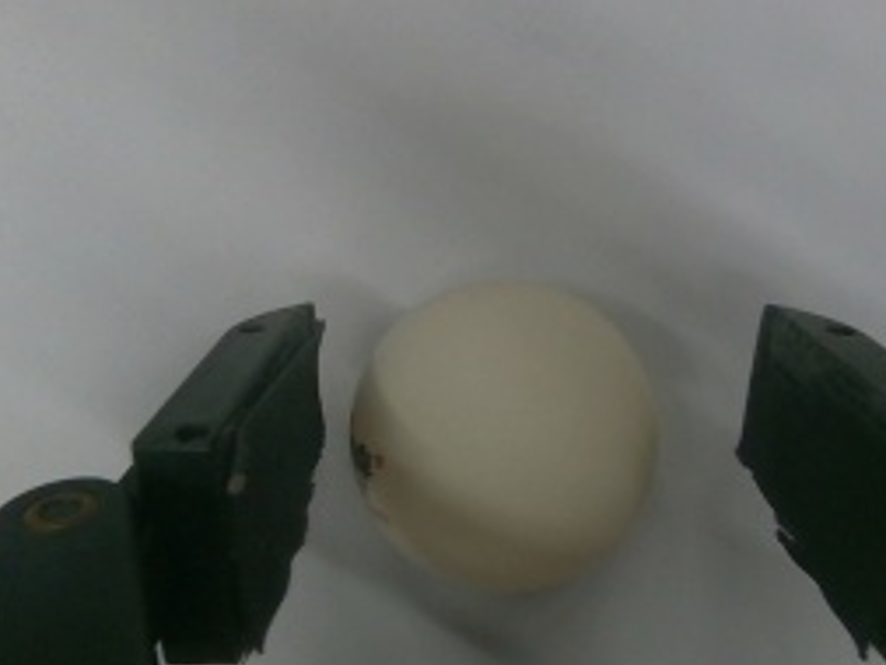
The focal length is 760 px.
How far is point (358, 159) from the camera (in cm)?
12.4
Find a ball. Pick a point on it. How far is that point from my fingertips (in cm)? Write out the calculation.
Where the fingertips would meet: pixel (517, 365), depth ~ 11.2 cm
Ball: pixel (502, 523), depth ~ 9.4 cm
Ahead = object depth - fingertip depth = 9.4 - 11.2 = -1.8 cm
Right of the fingertips ~ -0.3 cm
Down from the fingertips ~ 1.8 cm
Straight-line distance = sqrt(ahead**2 + right**2 + down**2) = sqrt((-1.8)**2 + (-0.3)**2 + 1.8**2) = 2.6 cm
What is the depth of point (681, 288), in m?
0.127
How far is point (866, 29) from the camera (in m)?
0.137
